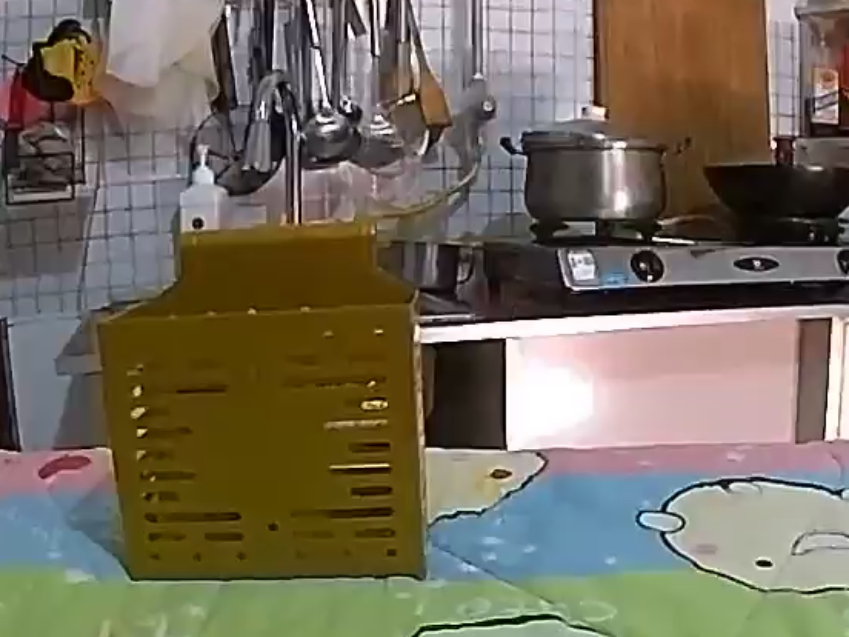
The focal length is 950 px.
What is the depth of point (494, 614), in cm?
40.0
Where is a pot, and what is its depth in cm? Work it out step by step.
Pixel: (597, 176)
Edge pixels: (525, 174), (665, 174)
Apparent span = 665 - 525 = 140 px
Physical span ≈ 23.6 cm
Distance = focal length × physical span / apparent span = 950 × 23.6 / 140 = 160.1 cm
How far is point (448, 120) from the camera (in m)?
1.726
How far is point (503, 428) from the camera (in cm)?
137.4
